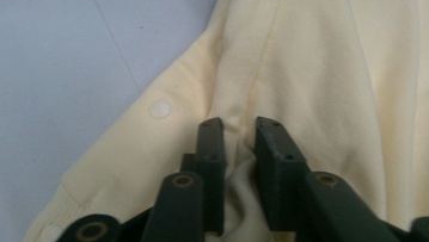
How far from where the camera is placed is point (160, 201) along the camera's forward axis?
0.061m

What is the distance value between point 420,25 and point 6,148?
0.665ft

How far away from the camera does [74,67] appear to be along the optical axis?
13.4cm

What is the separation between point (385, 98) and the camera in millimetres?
106

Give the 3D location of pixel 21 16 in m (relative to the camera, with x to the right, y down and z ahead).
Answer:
(-0.106, -0.058, 0.142)

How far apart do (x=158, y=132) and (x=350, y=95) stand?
7.3cm

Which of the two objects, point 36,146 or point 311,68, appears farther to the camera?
point 36,146

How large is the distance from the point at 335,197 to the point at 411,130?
0.203ft

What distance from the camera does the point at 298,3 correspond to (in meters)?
0.109

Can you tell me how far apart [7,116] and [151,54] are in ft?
0.248

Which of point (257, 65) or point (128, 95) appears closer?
point (257, 65)

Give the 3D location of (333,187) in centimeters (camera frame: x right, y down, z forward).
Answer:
(3.0, 1.7, 6.6)

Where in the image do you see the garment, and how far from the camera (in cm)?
(321, 72), 9.8 cm

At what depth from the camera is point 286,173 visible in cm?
7.4

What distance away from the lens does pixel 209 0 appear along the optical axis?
152mm

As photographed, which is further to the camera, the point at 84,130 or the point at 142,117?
the point at 84,130

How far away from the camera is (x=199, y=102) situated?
110mm

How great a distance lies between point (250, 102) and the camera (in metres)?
0.102
